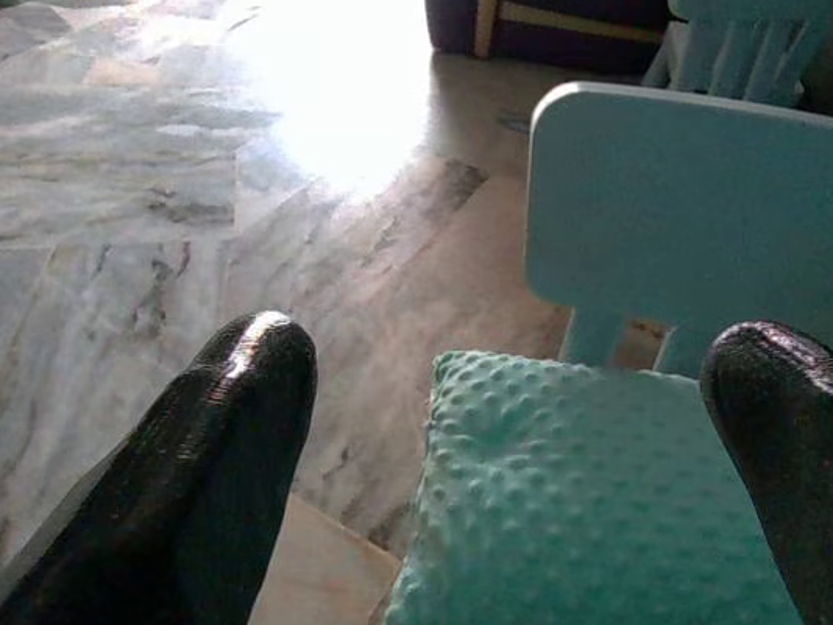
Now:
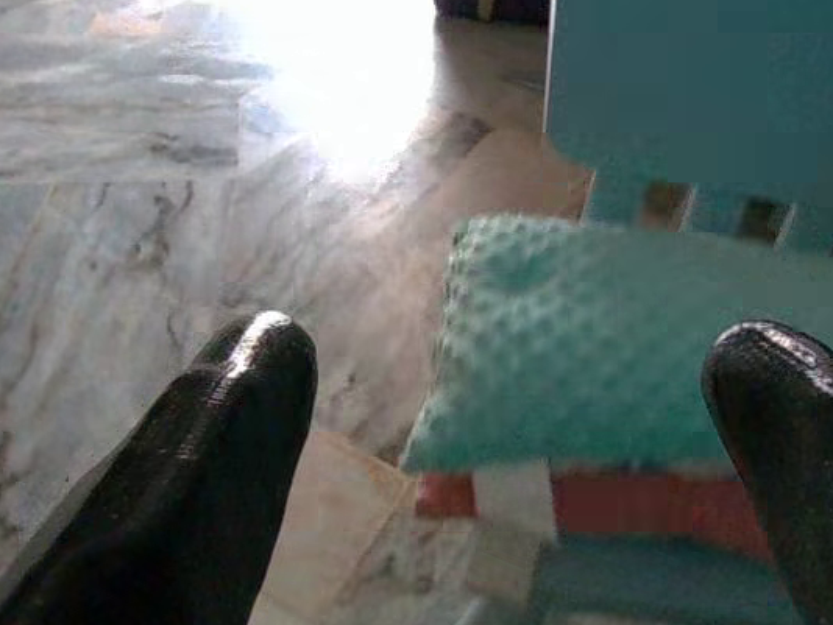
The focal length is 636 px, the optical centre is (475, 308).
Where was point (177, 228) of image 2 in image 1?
[174, 294]
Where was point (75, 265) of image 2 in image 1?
[74, 337]
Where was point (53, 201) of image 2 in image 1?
[52, 268]
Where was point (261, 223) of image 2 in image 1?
[256, 287]
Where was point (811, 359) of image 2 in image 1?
on the gripper
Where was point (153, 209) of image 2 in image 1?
[151, 274]
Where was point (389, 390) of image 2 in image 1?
[381, 467]
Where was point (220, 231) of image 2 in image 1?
[216, 296]
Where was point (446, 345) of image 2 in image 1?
[423, 511]
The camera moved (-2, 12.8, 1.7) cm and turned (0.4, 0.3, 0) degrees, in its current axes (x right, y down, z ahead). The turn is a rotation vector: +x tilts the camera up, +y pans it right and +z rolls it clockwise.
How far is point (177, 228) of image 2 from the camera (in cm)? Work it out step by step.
In image 1: (174, 294)
Lens distortion: small
Without the rotation = (174, 294) rotated by (-0.4, -0.3, 0) degrees = (170, 298)
Parallax in y = 298 - 228 = 70 px
Pixels from centre = 298 - 308 = -10 px
Depth = (focal length * move down - pixels from centre * move ahead) / parallax = (636 * 12.8 - (-10) * 1.7) / 70 = (8140.8 - (-17)) / 70 = 8157.8 / 70 = 116.5 cm
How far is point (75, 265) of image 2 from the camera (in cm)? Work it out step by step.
In image 1: (74, 337)
Lens distortion: small
Without the rotation = (74, 337) rotated by (-0.4, -0.3, 0) degrees = (69, 342)
Parallax in y = 342 - 265 = 77 px
Pixels from centre = 342 - 308 = 34 px
Depth = (focal length * move down - pixels from centre * move ahead) / parallax = (636 * 12.8 - 34 * 1.7) / 77 = (8140.8 - 57.8) / 77 = 8083 / 77 = 105.0 cm
